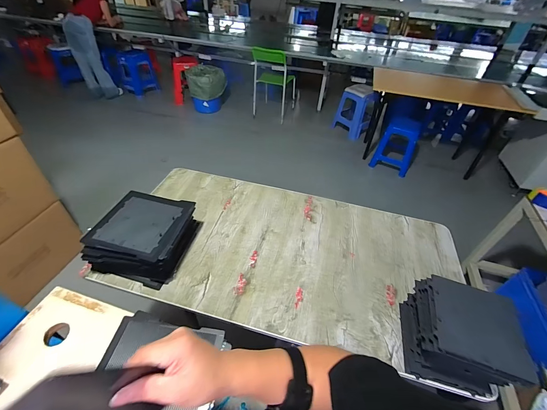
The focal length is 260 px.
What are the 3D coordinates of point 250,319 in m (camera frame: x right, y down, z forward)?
(-0.063, 0.309, 0.711)

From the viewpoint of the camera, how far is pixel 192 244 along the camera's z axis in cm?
86.6

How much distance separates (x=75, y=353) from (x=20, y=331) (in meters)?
0.146

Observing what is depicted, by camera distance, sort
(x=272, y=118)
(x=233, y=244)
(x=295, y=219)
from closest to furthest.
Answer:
1. (x=233, y=244)
2. (x=295, y=219)
3. (x=272, y=118)

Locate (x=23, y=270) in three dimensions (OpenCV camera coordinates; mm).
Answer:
(-1122, 293, 1179)

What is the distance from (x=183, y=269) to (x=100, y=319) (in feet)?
0.758

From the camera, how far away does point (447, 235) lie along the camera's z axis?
0.965 metres

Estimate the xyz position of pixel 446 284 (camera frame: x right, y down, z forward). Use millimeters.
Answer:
(419, 192, 636)

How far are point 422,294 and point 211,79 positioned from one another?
8.361 ft

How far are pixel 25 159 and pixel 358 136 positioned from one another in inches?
99.72

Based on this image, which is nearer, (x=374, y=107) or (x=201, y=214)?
(x=201, y=214)

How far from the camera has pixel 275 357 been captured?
1.073 ft

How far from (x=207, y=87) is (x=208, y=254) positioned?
7.102ft

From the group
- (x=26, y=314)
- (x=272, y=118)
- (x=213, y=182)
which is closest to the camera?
(x=26, y=314)

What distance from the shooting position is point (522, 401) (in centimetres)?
101.5

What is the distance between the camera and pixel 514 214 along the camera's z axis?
131.7 centimetres

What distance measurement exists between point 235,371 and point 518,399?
4.449 feet

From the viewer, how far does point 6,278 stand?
1.117 meters

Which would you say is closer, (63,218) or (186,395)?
(186,395)

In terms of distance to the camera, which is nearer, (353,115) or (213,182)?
(213,182)

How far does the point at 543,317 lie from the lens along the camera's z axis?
1312mm

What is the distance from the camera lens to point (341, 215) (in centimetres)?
101.0

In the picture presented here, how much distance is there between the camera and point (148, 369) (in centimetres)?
26.7
